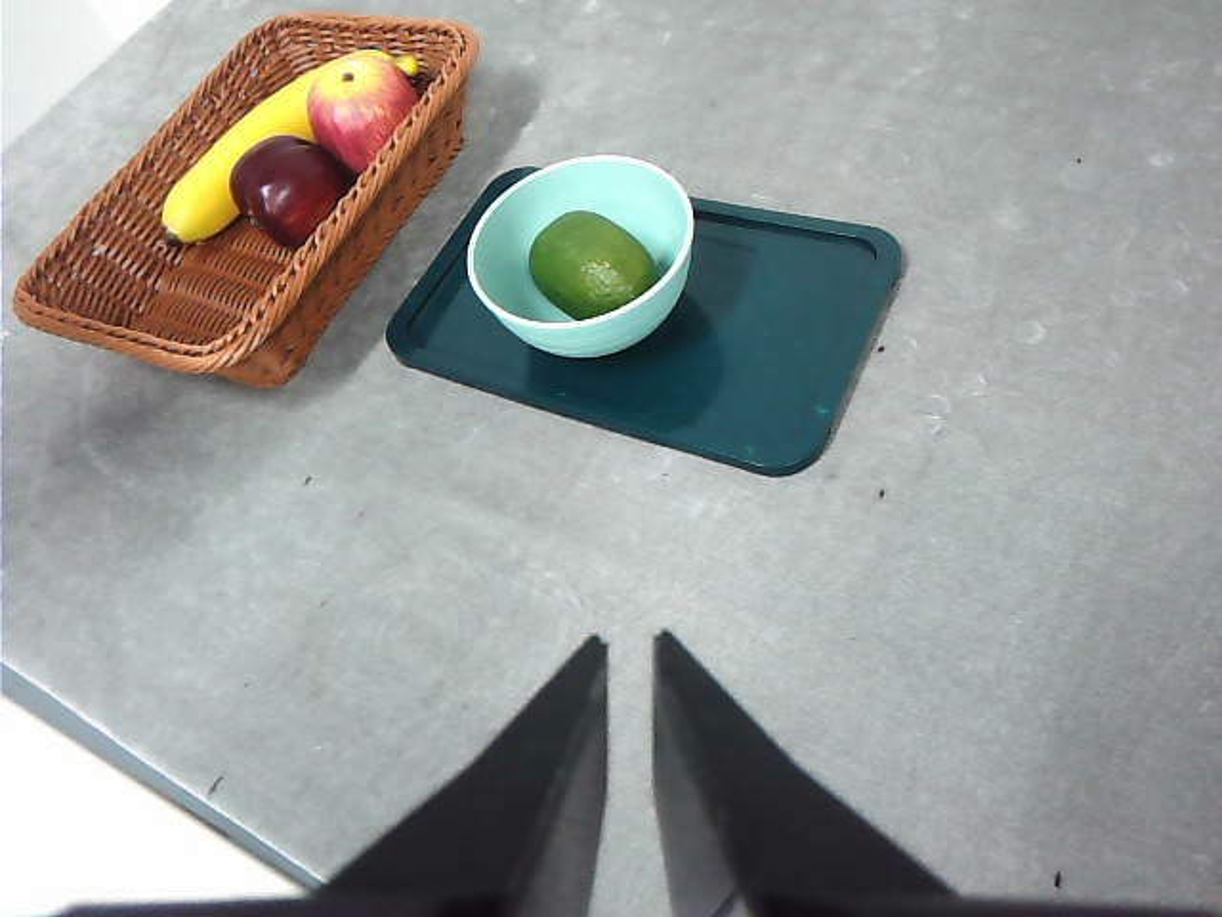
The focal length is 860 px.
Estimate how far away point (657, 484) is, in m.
0.43
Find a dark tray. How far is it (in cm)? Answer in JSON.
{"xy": [745, 377], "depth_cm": 44.7}
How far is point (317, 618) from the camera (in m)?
0.42
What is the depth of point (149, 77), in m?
0.74
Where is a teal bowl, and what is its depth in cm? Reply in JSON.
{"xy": [625, 190], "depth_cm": 47.2}
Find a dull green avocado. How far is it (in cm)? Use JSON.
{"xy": [592, 266], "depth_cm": 43.8}
